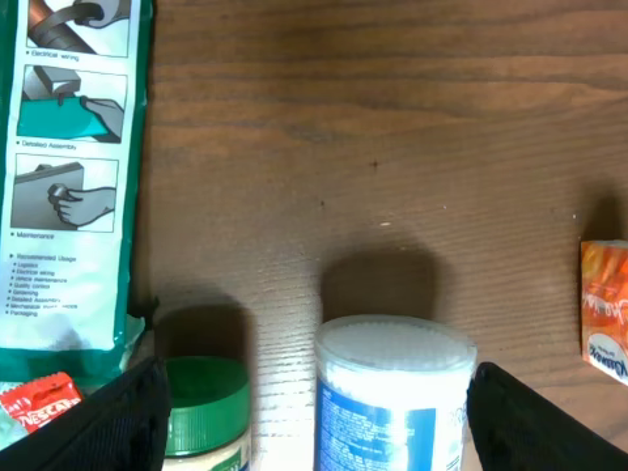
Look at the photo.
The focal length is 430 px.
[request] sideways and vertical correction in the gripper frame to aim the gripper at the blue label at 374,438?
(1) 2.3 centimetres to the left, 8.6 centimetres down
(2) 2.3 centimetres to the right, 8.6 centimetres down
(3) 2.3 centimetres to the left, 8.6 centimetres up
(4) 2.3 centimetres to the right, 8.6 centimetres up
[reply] 2
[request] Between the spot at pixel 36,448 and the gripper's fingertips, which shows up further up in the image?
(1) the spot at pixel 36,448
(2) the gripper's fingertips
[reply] 2
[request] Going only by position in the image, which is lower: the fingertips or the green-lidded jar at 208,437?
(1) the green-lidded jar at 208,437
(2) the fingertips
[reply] 1
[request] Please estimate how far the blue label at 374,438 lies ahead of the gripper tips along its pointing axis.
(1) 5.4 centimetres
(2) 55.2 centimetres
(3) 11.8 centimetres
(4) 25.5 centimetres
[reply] 1
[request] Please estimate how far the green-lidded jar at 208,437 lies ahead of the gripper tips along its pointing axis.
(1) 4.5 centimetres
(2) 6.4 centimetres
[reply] 2
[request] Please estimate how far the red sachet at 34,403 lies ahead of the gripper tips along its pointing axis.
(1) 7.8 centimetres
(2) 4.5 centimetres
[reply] 1
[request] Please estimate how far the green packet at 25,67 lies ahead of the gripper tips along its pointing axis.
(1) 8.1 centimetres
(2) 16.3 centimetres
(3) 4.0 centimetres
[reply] 2
